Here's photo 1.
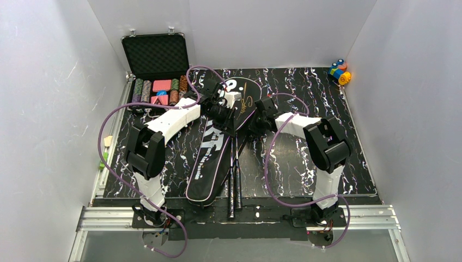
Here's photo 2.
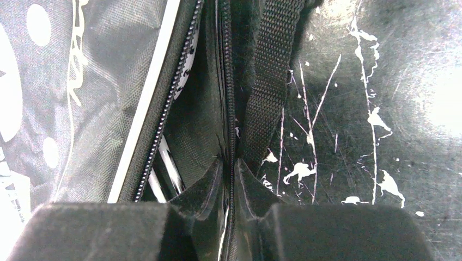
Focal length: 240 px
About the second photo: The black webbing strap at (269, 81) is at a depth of 0.118 m.
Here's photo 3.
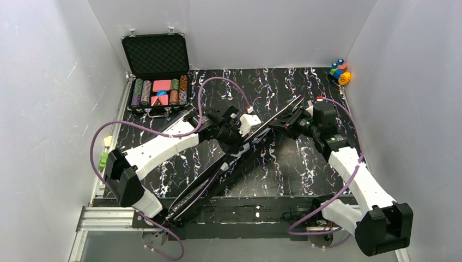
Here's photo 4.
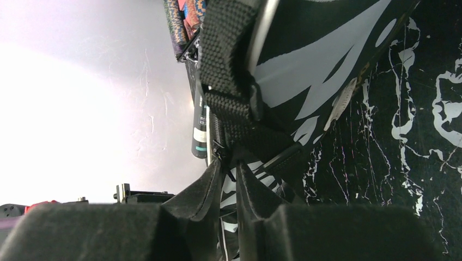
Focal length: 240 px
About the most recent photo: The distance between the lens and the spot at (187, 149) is 0.875 m.
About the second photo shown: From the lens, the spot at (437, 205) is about 0.104 m away.
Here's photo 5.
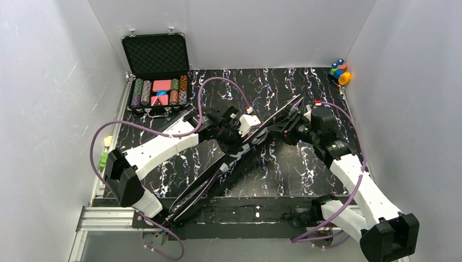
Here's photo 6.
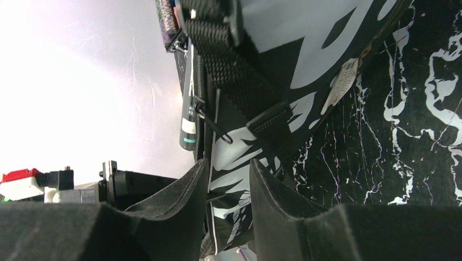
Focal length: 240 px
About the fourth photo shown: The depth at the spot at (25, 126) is 0.662 m.
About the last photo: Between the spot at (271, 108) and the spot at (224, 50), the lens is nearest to the spot at (224, 50).
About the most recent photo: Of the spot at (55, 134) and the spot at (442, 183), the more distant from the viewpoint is the spot at (55, 134).
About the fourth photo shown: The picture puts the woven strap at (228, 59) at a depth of 0.095 m.
